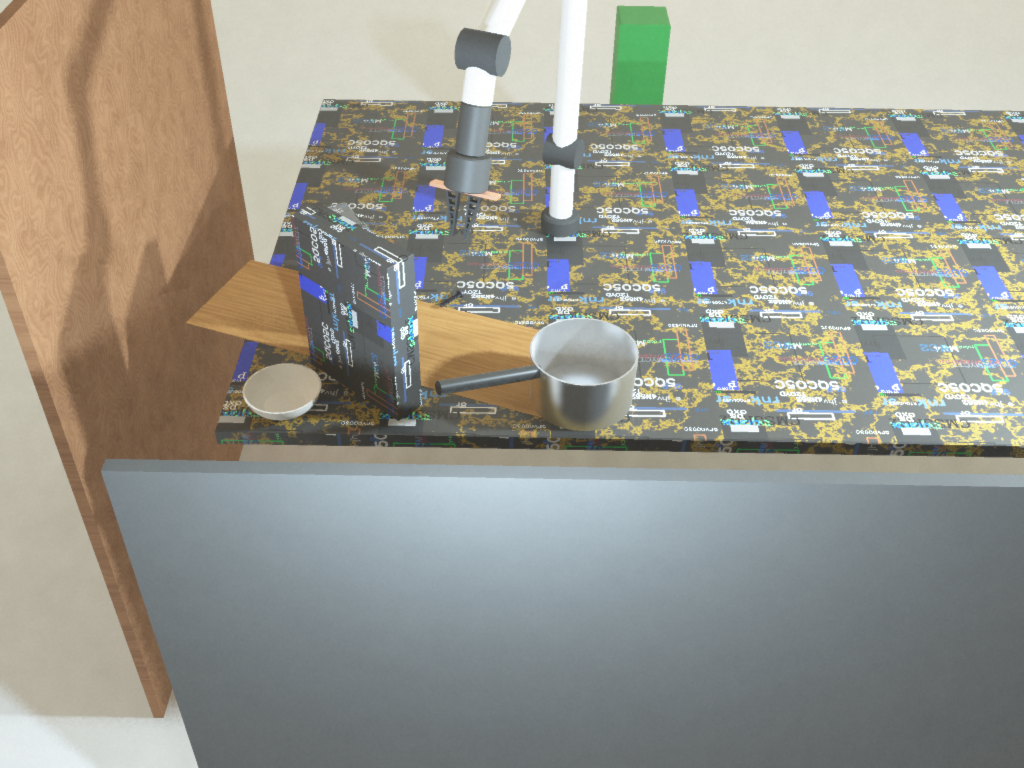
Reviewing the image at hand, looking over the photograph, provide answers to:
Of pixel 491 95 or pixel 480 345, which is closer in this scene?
pixel 491 95

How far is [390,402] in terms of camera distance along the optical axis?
1.687m

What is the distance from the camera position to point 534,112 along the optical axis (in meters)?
2.518

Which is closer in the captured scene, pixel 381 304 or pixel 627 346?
pixel 381 304

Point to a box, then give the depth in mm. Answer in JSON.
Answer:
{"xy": [359, 308], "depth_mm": 1614}

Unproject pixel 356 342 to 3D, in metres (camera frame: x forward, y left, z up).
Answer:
(1.669, 0.240, 0.064)

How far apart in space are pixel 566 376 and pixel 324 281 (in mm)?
424

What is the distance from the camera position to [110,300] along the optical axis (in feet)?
6.079

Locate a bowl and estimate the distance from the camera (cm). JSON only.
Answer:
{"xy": [282, 391], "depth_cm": 174.6}

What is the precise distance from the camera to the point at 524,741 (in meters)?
1.599

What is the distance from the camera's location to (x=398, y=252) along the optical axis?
60.83 inches

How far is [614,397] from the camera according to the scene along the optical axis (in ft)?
5.441

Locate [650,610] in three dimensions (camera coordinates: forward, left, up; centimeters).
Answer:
(139.6, -17.9, -29.2)

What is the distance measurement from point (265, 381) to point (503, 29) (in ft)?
2.172

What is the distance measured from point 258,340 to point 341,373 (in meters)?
0.197

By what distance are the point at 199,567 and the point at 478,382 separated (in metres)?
0.483

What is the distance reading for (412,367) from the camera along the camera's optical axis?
1663 millimetres

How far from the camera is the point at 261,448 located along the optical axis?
2.777 m

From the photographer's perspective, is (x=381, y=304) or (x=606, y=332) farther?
(x=606, y=332)
